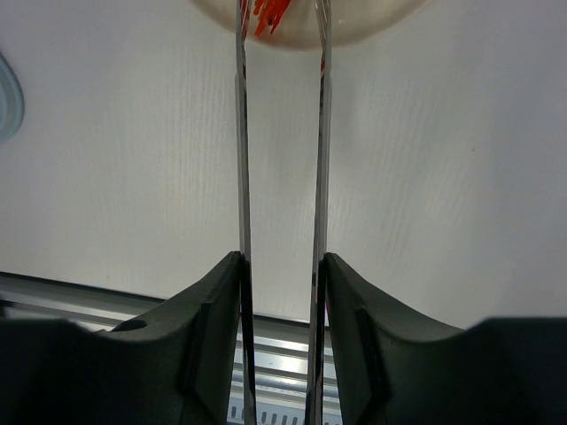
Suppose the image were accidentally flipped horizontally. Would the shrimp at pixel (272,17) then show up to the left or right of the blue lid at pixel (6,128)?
left
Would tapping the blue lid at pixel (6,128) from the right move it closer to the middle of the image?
no
